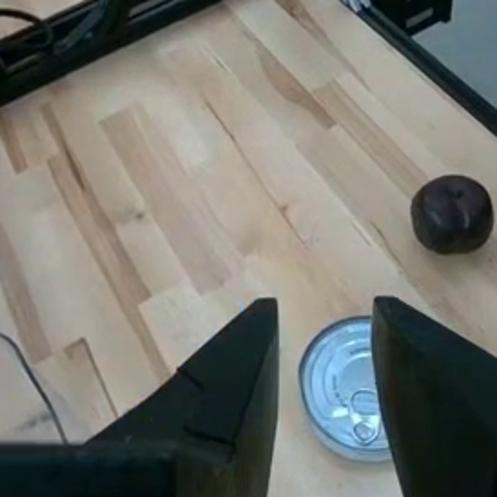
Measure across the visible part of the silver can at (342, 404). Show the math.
True span ≈ 8.0 cm
Opposite edges: (331, 326), (351, 459)
Span in pixels = √((351 − 331)² + (459 − 326)²) = 134 px
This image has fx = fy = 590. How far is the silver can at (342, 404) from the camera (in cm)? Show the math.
Depth = focal length × true span / span in pixels = 590 × 8.0 / 134 = 35.2 cm
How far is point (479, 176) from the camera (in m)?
0.46
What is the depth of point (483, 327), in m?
0.40
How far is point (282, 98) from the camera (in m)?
0.54
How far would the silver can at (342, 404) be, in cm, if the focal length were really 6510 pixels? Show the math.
Depth = focal length × true span / span in pixels = 6510 × 8.0 / 134 = 388.7 cm
